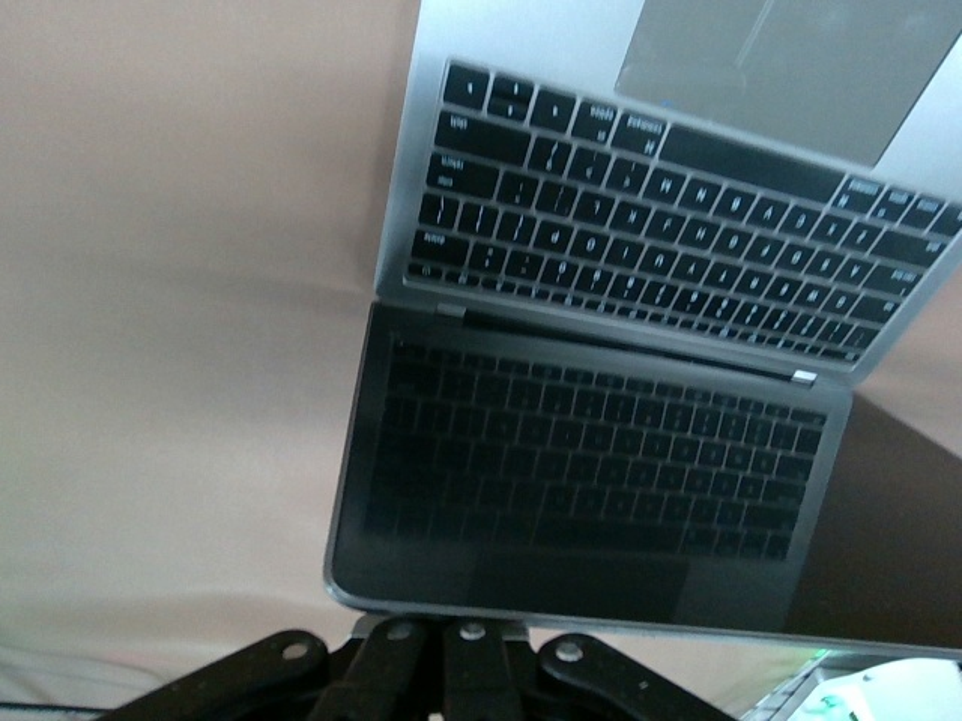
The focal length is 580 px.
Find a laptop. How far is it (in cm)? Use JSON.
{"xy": [672, 217], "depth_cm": 28.4}
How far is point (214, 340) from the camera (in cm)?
31.1
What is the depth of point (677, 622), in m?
0.159
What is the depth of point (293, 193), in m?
0.267
